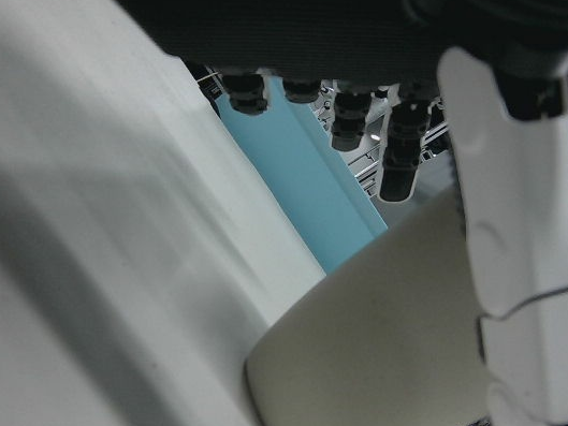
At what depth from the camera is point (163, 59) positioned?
1.403ft

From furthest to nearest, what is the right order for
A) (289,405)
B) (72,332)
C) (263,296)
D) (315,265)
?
1. (315,265)
2. (263,296)
3. (289,405)
4. (72,332)

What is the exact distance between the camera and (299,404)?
16.6cm

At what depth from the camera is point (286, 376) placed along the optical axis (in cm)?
17.0

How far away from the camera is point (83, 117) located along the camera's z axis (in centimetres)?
19.3

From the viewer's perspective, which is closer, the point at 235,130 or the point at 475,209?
the point at 475,209

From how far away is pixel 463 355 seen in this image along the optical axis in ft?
0.48

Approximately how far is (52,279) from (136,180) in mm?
91

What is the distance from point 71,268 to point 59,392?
0.119ft

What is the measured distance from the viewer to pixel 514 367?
0.09 m

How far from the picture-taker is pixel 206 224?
25.6 centimetres

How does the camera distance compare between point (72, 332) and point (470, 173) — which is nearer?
point (470, 173)

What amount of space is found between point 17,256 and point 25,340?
21 mm

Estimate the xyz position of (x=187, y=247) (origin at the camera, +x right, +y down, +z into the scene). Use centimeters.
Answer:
(-4.1, 1.4, 21.1)

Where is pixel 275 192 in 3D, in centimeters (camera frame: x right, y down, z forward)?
(-0.9, -2.3, 54.7)

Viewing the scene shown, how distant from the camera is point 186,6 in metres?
0.08

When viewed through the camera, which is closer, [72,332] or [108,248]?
[72,332]

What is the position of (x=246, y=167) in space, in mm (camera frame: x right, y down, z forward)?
(-37, -44, 489)

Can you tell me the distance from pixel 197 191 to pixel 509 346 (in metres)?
0.21

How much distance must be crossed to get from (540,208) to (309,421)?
118 mm

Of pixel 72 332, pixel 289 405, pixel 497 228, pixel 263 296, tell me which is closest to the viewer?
pixel 497 228

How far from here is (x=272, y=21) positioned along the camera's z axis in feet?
0.25

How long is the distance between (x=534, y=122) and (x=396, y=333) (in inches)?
3.74
